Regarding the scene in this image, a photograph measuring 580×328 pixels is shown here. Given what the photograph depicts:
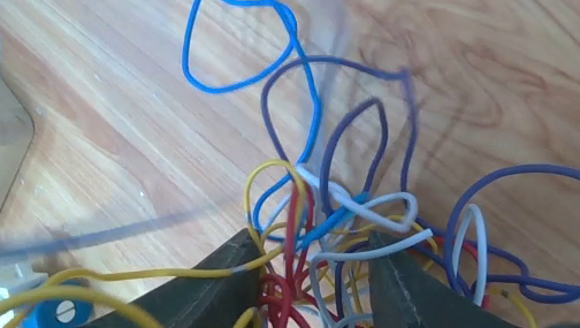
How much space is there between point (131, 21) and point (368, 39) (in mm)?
97

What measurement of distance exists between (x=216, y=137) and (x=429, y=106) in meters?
0.079

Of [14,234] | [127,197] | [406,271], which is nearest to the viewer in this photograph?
[406,271]

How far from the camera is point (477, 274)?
0.126 meters

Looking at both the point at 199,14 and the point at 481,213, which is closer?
the point at 481,213

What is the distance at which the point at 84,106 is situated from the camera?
21.6 centimetres

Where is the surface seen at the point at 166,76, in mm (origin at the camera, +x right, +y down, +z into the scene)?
(-45, -32, 188)

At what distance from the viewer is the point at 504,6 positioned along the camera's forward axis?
0.398 feet

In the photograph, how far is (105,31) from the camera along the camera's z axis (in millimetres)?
201

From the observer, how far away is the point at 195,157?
18.7 cm

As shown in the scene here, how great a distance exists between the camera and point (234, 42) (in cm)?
16.9

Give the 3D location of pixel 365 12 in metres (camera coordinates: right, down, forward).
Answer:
(0.022, -0.043, 0.142)

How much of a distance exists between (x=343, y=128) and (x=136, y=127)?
0.092 m

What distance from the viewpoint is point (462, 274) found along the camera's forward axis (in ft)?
0.457

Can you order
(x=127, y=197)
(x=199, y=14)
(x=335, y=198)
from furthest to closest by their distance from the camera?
(x=127, y=197) → (x=199, y=14) → (x=335, y=198)

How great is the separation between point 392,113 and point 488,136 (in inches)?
1.10

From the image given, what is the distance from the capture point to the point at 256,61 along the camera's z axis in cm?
16.5

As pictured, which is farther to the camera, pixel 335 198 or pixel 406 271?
pixel 335 198

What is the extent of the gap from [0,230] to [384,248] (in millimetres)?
230

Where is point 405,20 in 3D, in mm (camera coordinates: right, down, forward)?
(32, -40, 136)

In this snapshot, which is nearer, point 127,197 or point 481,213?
point 481,213

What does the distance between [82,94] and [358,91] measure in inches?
5.00

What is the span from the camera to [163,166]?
7.76 inches
